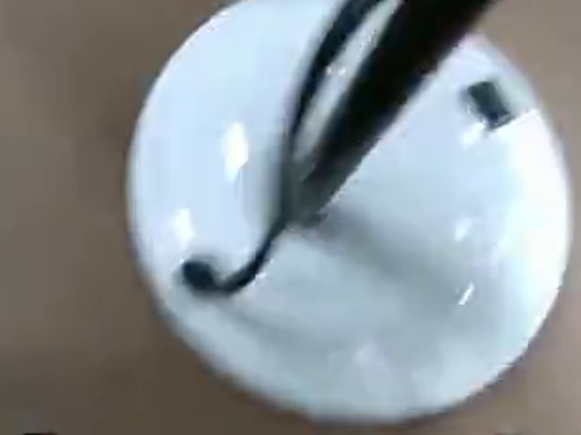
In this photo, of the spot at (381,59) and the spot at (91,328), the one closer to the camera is the spot at (381,59).
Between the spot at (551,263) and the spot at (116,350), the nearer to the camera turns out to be the spot at (116,350).
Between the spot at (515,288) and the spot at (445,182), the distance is 4.1 centimetres.
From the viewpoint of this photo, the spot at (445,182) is 24.3 centimetres away.
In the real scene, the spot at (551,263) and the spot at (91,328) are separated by 14.7 centimetres, point to point.
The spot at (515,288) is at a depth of 23.5 centimetres.
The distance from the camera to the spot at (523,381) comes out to 23.5 centimetres.
